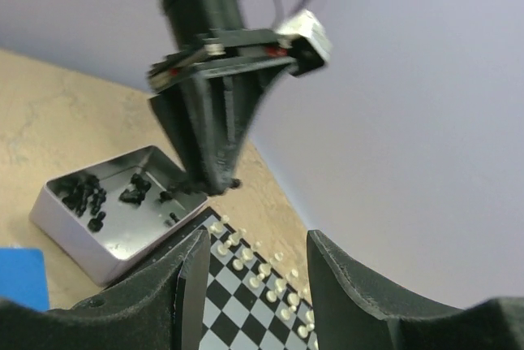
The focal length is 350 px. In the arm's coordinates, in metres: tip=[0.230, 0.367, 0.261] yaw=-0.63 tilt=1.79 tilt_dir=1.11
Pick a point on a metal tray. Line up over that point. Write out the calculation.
Metal tray: at (105, 251)
Where the gripper would land: below the image
Error right in the image ≈ -0.038 m
Error up in the image ≈ 0.133 m
Image right, in the arm's axes = (cos(yaw), sin(yaw)) = (cos(-0.63), sin(-0.63)) = (0.808, -0.589)
Image up, in the arm's axes = (-sin(yaw), cos(yaw)) = (0.589, 0.808)
Move = error right * image right + error up * image up = -0.038 * (0.808, -0.589) + 0.133 * (0.589, 0.808) = (0.048, 0.130) m
Target = tip + move = (0.230, 0.367) + (0.048, 0.130) = (0.278, 0.497) m
Distance to move = sqrt(0.048^2 + 0.130^2) = 0.139 m
Already lined up (within 0.02 m)? 0.139 >= 0.02, so no
